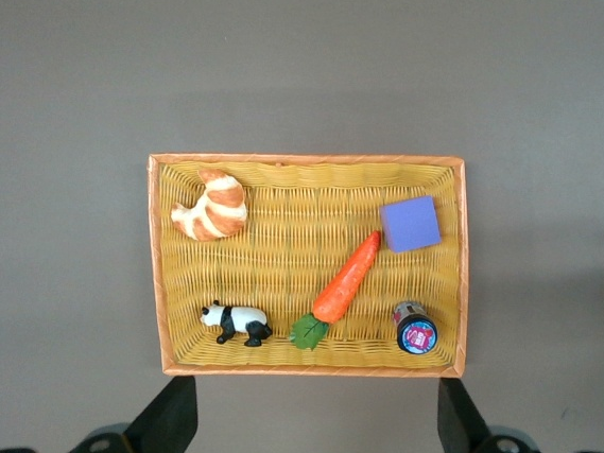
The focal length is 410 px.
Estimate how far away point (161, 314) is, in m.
0.526
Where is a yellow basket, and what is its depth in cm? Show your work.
Location: (314, 205)
Edges: (153, 264), (467, 266)
Size in pixels = √((467 - 153)² + (266 - 264)²) = 314 px
Actual size ≈ 39.6 cm
Depth = focal length × actual size / size in pixels = 410 × 39.6 / 314 = 51.7 cm
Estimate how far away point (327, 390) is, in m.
0.600
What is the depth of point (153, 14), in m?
0.550
